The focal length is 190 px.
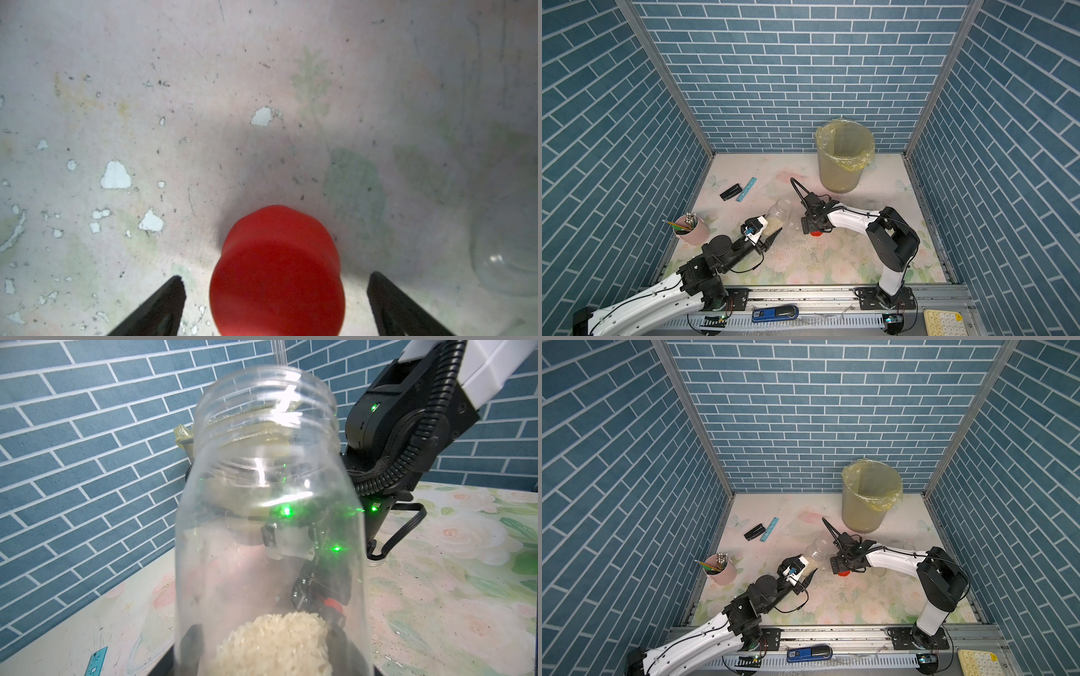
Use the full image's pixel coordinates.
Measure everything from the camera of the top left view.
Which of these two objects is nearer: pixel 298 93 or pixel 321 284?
pixel 321 284

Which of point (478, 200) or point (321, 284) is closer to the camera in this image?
point (321, 284)

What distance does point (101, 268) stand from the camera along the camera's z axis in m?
0.130

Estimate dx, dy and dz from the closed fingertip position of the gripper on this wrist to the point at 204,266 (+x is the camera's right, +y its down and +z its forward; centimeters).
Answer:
(-4.4, 0.5, 2.6)

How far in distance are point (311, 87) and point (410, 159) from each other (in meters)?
0.064

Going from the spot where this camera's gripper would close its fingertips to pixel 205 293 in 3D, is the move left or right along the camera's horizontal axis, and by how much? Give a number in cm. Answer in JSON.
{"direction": "left", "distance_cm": 4.4}

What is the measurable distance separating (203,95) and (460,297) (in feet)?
0.595

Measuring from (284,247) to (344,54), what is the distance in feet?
0.308

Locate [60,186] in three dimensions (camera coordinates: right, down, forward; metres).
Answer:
(-0.140, 0.008, 0.126)

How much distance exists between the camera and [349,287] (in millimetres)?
113

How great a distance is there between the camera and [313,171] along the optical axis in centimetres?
10.7

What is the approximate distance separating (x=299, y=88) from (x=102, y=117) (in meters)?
0.121

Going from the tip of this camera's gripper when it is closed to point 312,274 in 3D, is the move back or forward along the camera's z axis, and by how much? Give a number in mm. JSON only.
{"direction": "back", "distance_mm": 18}

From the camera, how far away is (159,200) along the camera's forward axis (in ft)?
0.391

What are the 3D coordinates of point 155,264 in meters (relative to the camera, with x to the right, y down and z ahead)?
(-0.076, 0.055, 0.125)

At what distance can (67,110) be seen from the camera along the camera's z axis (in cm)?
11.9

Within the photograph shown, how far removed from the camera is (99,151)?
0.392ft

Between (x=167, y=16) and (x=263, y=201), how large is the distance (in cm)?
11.1

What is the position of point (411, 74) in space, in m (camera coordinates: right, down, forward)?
(0.071, -0.047, 0.096)

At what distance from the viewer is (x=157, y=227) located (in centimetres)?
12.1

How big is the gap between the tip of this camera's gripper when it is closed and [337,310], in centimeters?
3.2

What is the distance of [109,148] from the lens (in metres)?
0.119

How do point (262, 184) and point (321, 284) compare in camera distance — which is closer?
point (321, 284)

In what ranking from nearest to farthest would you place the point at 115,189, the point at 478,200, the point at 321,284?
the point at 321,284, the point at 478,200, the point at 115,189

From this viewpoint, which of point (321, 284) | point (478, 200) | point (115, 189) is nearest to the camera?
point (321, 284)

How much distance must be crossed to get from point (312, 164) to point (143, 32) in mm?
119

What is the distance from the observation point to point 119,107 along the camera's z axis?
11.5 cm
